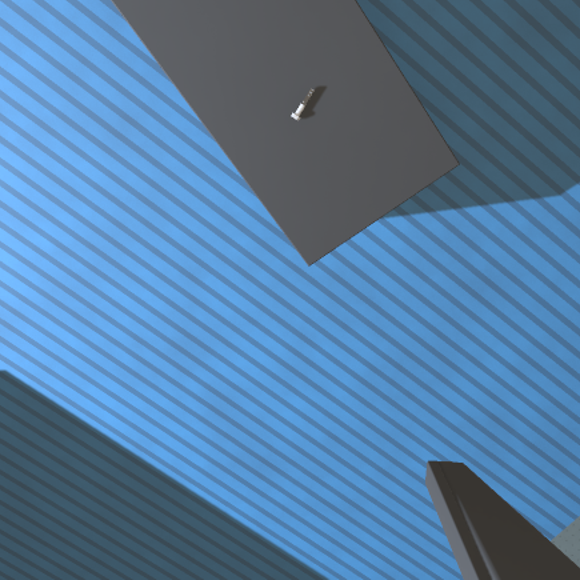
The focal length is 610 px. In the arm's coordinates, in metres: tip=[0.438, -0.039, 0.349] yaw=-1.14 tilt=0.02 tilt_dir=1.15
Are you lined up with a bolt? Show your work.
Bolt: at (302, 106)
Where the gripper would land: (245, 155)
Gap right in the picture ~ 0.035 m
Gap up in the picture ~ 0.042 m
Picture right, in the arm's axes = (cos(yaw), sin(yaw)) = (cos(-1.14), sin(-1.14)) = (0.418, -0.909)
Picture up, in the arm's axes = (-sin(yaw), cos(yaw)) = (0.909, 0.418)
Move = gap right * picture right + gap up * picture up = 0.035 * (0.418, -0.909) + 0.042 * (0.909, 0.418) = (0.053, -0.014) m
Target = tip + move = (0.438, -0.039) + (0.053, -0.014) = (0.491, -0.053) m
Length of the move = sqrt(0.053**2 + (-0.014)**2) = 0.055 m
Lined up (within 0.02 m)? 0.055 >= 0.02, so no
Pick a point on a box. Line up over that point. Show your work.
Box: at (262, 67)
Where the gripper would land: (245, 155)
Gap right in the picture ~ 0.013 m
Gap up in the picture ~ 0.064 m
Picture right, in the arm's axes = (cos(yaw), sin(yaw)) = (cos(-1.14), sin(-1.14)) = (0.418, -0.909)
Picture up, in the arm's axes = (-sin(yaw), cos(yaw)) = (0.909, 0.418)
Move = gap right * picture right + gap up * picture up = 0.013 * (0.418, -0.909) + 0.064 * (0.909, 0.418) = (0.064, 0.015) m
Target = tip + move = (0.438, -0.039) + (0.064, 0.015) = (0.502, -0.024) m
Length of the move = sqrt(0.064**2 + 0.015**2) = 0.066 m
Lined up already (within 0.02 m)? 0.066 >= 0.02, so no
